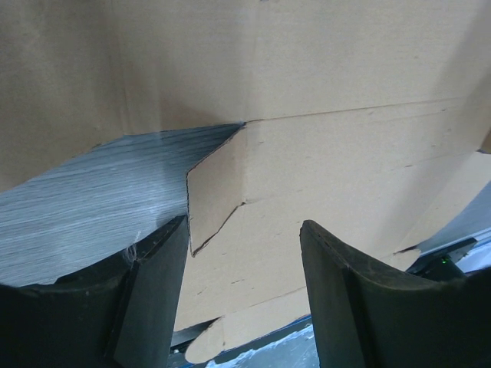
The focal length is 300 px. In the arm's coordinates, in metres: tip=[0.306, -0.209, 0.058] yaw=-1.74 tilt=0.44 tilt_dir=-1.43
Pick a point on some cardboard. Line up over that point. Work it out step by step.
Cardboard: pixel (322, 152)
Going straight down, the gripper lands at: (214, 171)
Offset right in the image ≈ 0.080 m
Offset up in the image ≈ -0.012 m (measured in the arm's xy plane; from this camera angle, the point appears above the landing spot)
Image right, in the arm's axes = (cos(yaw), sin(yaw)) = (cos(-1.74), sin(-1.74)) = (-0.168, -0.986)
Image up, in the arm's axes = (-sin(yaw), cos(yaw)) = (0.986, -0.168)
Move = offset right × image right + offset up × image up = 0.080 × (-0.168, -0.986) + (-0.012) × (0.986, -0.168) = (-0.025, -0.077) m
Target = tip + move = (0.306, -0.209) + (-0.025, -0.077) = (0.281, -0.286) m
Length of the move = √((-0.025)² + (-0.077)²) = 0.081 m
Lined up before moving (within 0.02 m)? 0.081 ≥ 0.02, so no
